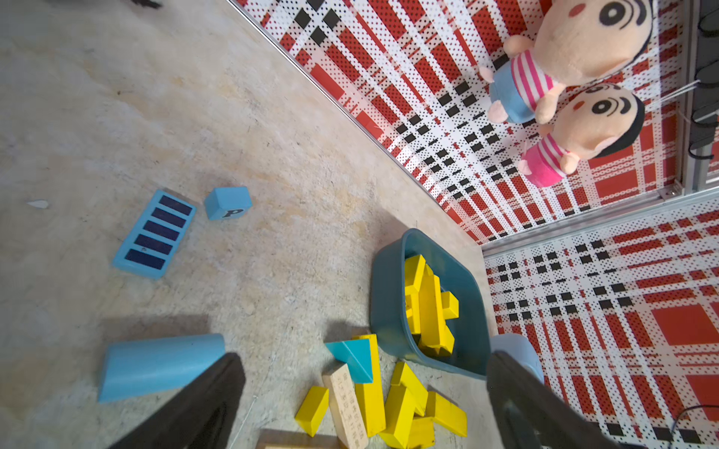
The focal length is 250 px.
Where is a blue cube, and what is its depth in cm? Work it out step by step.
Location: (228, 203)
Edge pixels: (205, 205), (250, 200)
Apparent size = sqrt((250 - 205)^2 + (205 - 200)^2) = 45 px
True size ≈ 3.8 cm
Distance = focal length * true size / apparent size = 250 * 3.8 / 45 = 21.1 cm
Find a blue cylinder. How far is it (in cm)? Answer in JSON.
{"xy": [146, 367], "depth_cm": 14.7}
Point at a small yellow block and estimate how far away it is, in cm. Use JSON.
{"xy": [313, 410], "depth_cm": 21.8}
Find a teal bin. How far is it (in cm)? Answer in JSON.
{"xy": [468, 360], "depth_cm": 42.6}
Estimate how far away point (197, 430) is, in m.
0.073
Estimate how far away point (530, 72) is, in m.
0.344
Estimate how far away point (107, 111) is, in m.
0.197
